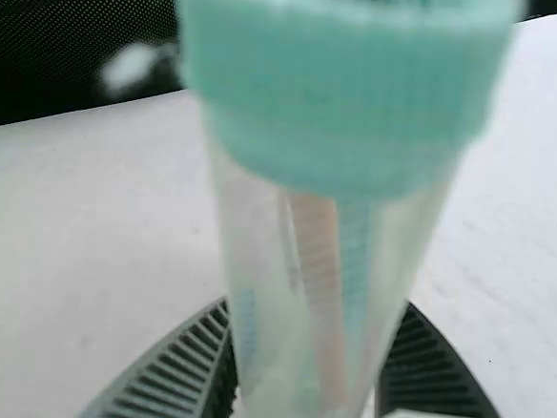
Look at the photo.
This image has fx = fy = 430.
**Question:** What's the z-distance of point column 111, row 316 from the camera?
A) 0.17 m
B) 0.11 m
C) 0.26 m
D) 0.07 m
**Answer:** C

**Question:** What depth does the camera see point column 412, row 250 at?
A) 0.27 m
B) 0.16 m
**Answer:** A

**Question:** Say the depth of point column 28, row 3.
A) 0.38 m
B) 0.74 m
C) 1.04 m
D) 0.53 m
**Answer:** A

**Question:** Next: point column 169, row 233 or point column 157, row 109, which is closer to the camera?
A) point column 157, row 109
B) point column 169, row 233
**Answer:** B

**Question:** Tell me if point column 100, row 411 is nearer to the camera than 0.14 m.
A) No
B) Yes
**Answer:** B

**Question:** From this vantage point, how far off is point column 529, row 371?
A) 0.23 m
B) 0.46 m
**Answer:** A

**Question:** Work out how far point column 157, row 109 is from point column 169, row 233.
A) 0.16 m
B) 0.23 m
**Answer:** A

